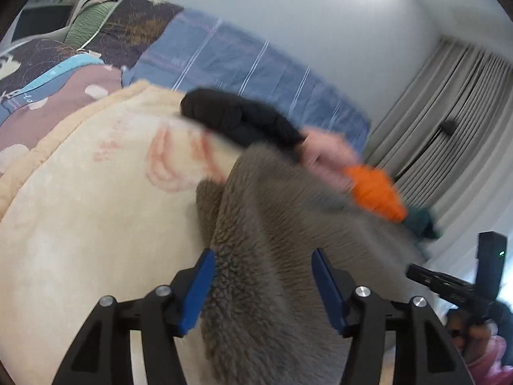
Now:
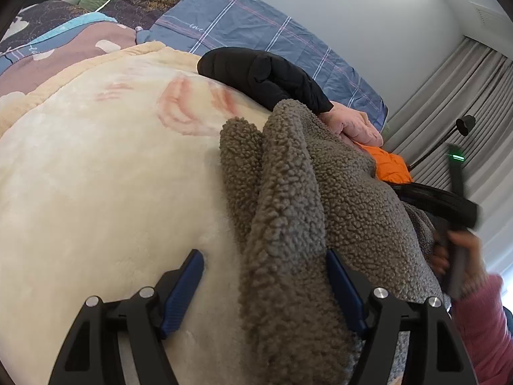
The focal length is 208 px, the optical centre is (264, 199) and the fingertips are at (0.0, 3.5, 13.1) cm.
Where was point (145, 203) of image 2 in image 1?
[145, 252]
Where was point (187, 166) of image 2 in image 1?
[173, 221]
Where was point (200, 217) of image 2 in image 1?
[184, 259]
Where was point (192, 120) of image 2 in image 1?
[174, 177]
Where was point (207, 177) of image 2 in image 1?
[189, 228]
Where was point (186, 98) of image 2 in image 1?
[168, 154]
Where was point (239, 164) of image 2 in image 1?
[209, 219]
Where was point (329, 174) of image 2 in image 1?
[279, 214]
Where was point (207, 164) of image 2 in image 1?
[188, 217]
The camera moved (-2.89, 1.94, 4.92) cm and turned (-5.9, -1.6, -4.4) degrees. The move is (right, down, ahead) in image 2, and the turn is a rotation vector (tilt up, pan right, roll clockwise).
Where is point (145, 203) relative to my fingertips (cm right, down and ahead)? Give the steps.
Same point in image 1: (145, 252)
Lens distortion: too large to triangulate
Depth by eye ≈ 11.1 cm
Right of the camera ≈ -7.2 cm
Down from the camera ≈ 0.2 cm
Offset = (right, down, depth) − fingertips = (-7.2, 0.2, 11.1) − (0.0, 3.5, 13.1) = (-7.2, -3.3, -2.0) cm
Between the fingers? no
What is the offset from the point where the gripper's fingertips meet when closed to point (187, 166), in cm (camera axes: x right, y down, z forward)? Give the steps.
Same point in image 1: (173, 221)
Lens distortion: too large to triangulate
Depth by eye ≈ 14.7 cm
Right of the camera ≈ -5.7 cm
Down from the camera ≈ -2.5 cm
Offset = (right, down, depth) − fingertips = (-5.7, -2.5, 14.7) − (0.0, 3.5, 13.1) = (-5.7, -6.0, 1.6) cm
Between the fingers? no
